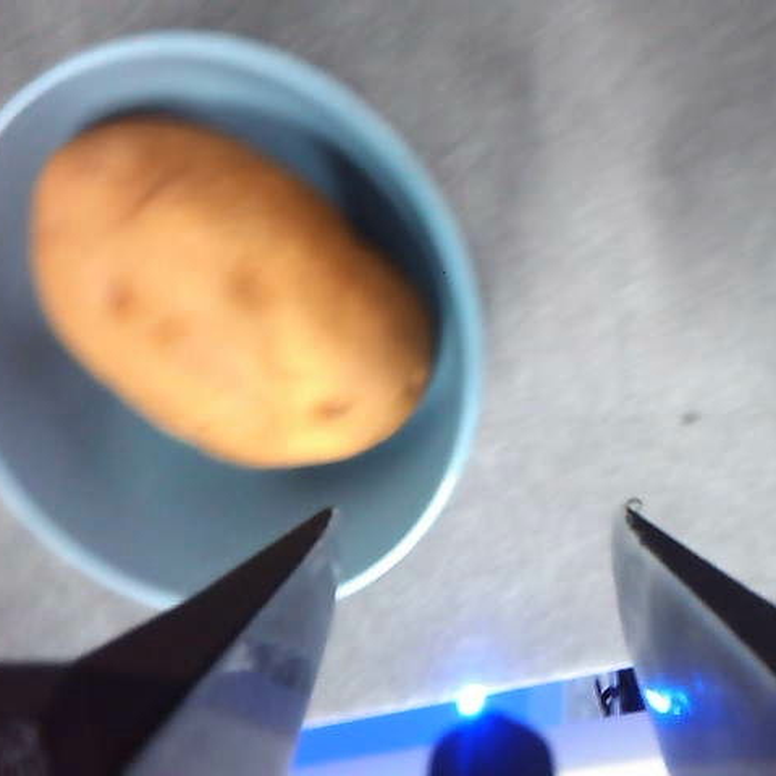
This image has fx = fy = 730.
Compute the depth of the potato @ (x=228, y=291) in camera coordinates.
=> Roughly 146 mm from the viewpoint.
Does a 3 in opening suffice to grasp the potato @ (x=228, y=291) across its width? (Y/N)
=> Y
